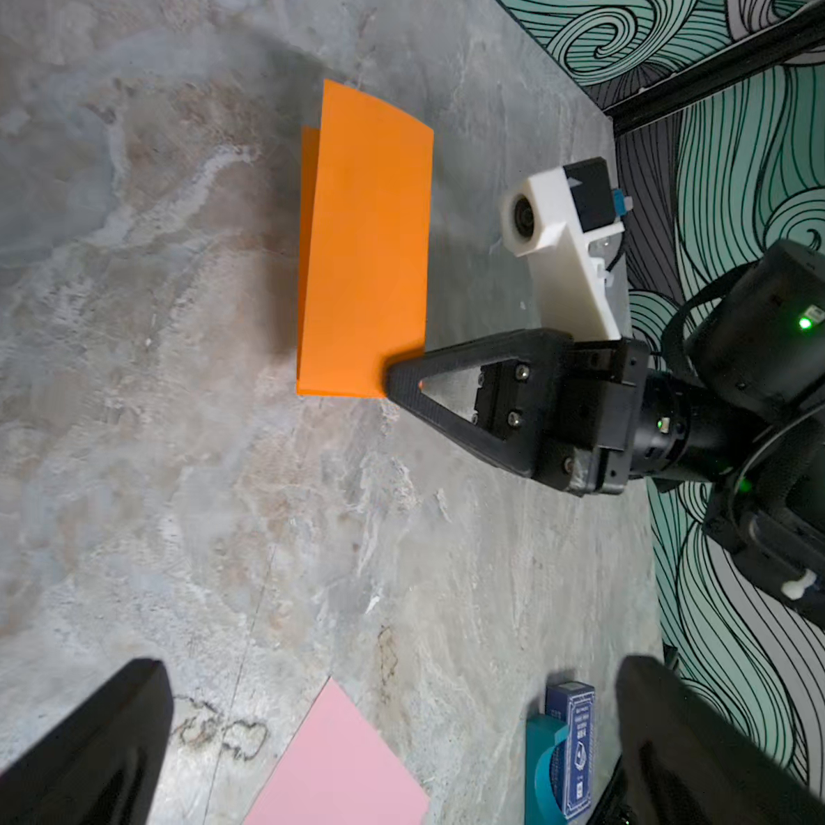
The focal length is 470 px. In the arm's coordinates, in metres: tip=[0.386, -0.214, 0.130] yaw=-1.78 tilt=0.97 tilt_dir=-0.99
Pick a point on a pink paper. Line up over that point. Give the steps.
Pink paper: pixel (341, 780)
Spot straight below the gripper: (158, 593)
Error right in the picture ≈ 0.097 m
Error up in the picture ≈ -0.099 m
Picture right, in the arm's axes = (cos(yaw), sin(yaw)) = (cos(-1.78), sin(-1.78)) = (-0.208, -0.978)
Picture up, in the arm's axes = (-sin(yaw), cos(yaw)) = (0.978, -0.208)
Move = error right × picture right + error up × picture up = 0.097 × (-0.208, -0.978) + (-0.099) × (0.978, -0.208) = (-0.117, -0.074) m
Goal = tip + move = (0.386, -0.214) + (-0.117, -0.074) = (0.269, -0.288) m
Length of the move = √((-0.117)² + (-0.074)²) = 0.138 m
Already lined up (within 0.02 m)? 0.138 ≥ 0.02, so no
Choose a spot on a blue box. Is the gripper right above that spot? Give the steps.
Blue box: pixel (569, 698)
Spot straight below the gripper: (158, 593)
Error right in the picture ≈ 0.329 m
Error up in the picture ≈ -0.122 m
Picture right, in the arm's axes = (cos(yaw), sin(yaw)) = (cos(-1.78), sin(-1.78)) = (-0.208, -0.978)
Picture up, in the arm's axes = (-sin(yaw), cos(yaw)) = (0.978, -0.208)
Move = error right × picture right + error up × picture up = 0.329 × (-0.208, -0.978) + (-0.122) × (0.978, -0.208) = (-0.188, -0.296) m
Goal = tip + move = (0.386, -0.214) + (-0.188, -0.296) = (0.198, -0.510) m
Length of the move = √((-0.188)² + (-0.296)²) = 0.351 m
Lined up (within 0.02 m)? 0.351 ≥ 0.02, so no
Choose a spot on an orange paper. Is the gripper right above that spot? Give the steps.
Orange paper: pixel (369, 187)
Spot straight below the gripper: (158, 593)
Error right in the picture ≈ 0.060 m
Error up in the picture ≈ 0.164 m
Picture right, in the arm's axes = (cos(yaw), sin(yaw)) = (cos(-1.78), sin(-1.78)) = (-0.208, -0.978)
Picture up, in the arm's axes = (-sin(yaw), cos(yaw)) = (0.978, -0.208)
Move = error right × picture right + error up × picture up = 0.060 × (-0.208, -0.978) + 0.164 × (0.978, -0.208) = (0.148, -0.093) m
Goal = tip + move = (0.386, -0.214) + (0.148, -0.093) = (0.534, -0.307) m
Length of the move = √(0.148² + (-0.093)²) = 0.175 m
Lined up (within 0.02 m)? 0.175 ≥ 0.02, so no
